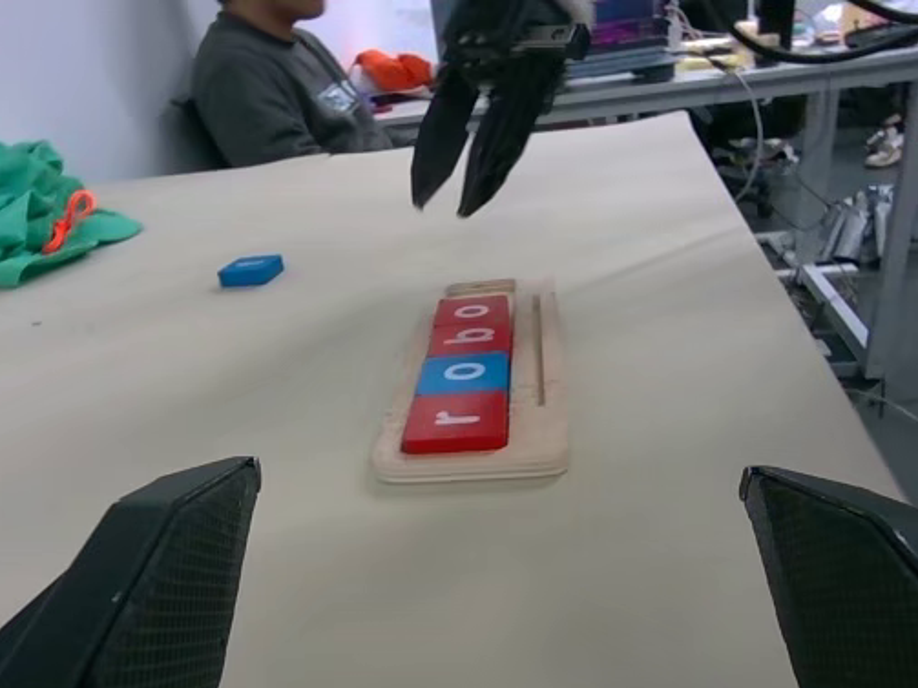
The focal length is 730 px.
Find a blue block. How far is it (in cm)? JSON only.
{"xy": [484, 373], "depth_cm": 24.4}
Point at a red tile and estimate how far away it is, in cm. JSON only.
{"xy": [469, 420], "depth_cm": 21.8}
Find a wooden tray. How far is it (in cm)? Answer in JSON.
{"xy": [537, 418], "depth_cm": 22.2}
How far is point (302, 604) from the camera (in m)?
0.142
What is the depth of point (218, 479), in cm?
8.6
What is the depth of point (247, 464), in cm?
9.7
